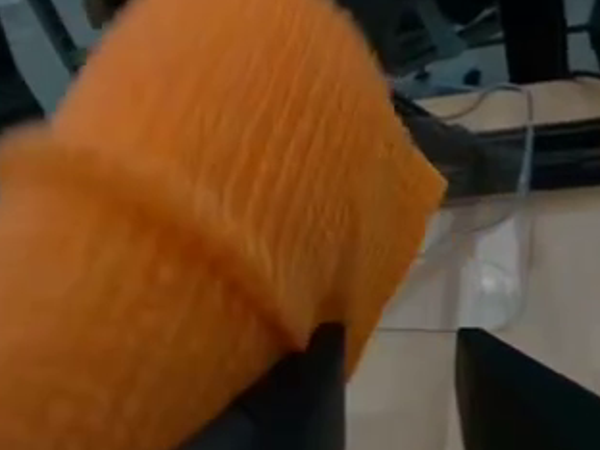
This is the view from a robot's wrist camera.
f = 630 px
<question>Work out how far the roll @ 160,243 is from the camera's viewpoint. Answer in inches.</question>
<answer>Approximately 3.0in.</answer>
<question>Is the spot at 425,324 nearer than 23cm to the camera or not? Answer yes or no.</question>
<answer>No</answer>
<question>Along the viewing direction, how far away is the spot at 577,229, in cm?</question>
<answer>Depth: 46.6cm.</answer>
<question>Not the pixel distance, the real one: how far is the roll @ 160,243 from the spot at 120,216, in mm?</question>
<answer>6mm or so.</answer>
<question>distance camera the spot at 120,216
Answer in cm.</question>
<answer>I'd estimate 7.5cm.</answer>
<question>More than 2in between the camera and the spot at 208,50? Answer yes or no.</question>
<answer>Yes</answer>
